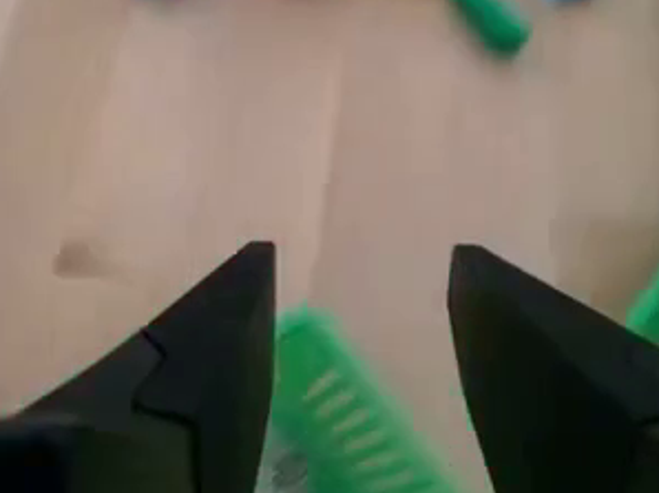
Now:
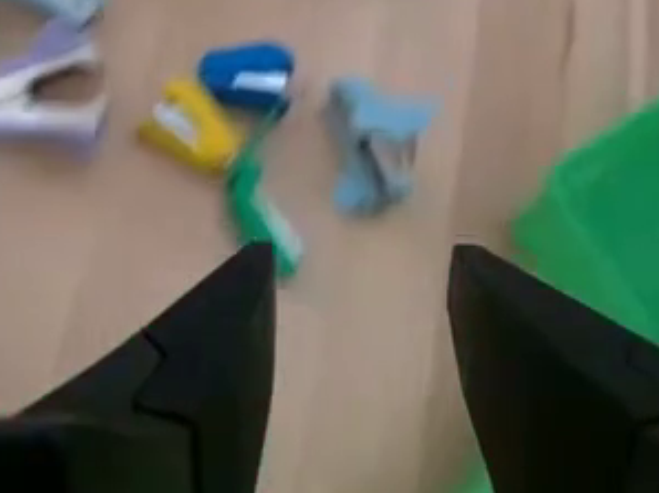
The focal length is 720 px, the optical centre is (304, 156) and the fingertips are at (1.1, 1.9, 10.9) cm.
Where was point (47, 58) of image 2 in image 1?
out of view
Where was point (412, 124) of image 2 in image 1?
out of view
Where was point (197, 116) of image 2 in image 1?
out of view
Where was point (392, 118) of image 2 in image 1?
out of view
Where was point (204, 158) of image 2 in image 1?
out of view
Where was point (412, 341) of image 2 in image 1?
[638, 113]
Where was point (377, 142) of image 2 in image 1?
out of view
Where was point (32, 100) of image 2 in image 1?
out of view
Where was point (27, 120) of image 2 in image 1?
out of view
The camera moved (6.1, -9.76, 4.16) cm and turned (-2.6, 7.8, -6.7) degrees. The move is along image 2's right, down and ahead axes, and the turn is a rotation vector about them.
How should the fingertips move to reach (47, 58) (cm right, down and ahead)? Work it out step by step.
Same point in image 1: out of view, so can't triangulate
Depth ≈ 26.9 cm
Right of the camera = (x − centre x) × depth ÷ focal length = (47 − 304) × 26.9 ÷ 720 = -9.6 cm
Down from the camera = (y − centre y) × depth ÷ focal length = (58 − 156) × 26.9 ÷ 720 = -3.7 cm
From the fingertips = (right, down, depth) − fingertips = (-9.6, -3.7, 26.9) − (1.1, 1.9, 10.9) = (-10.7, -5.6, 16.0) cm
Between the fingers? no
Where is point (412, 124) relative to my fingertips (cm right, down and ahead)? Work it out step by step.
Same point in image 1: out of view, so can't triangulate
Depth ≈ 27.3 cm
Right of the camera = (x − centre x) × depth ÷ focal length = (412 − 304) × 27.3 ÷ 720 = 4.1 cm
Down from the camera = (y − centre y) × depth ÷ focal length = (124 − 156) × 27.3 ÷ 720 = -1.2 cm
From the fingertips = (right, down, depth) − fingertips = (4.1, -1.2, 27.3) − (1.1, 1.9, 10.9) = (3.0, -3.1, 16.4) cm
Between the fingers? no
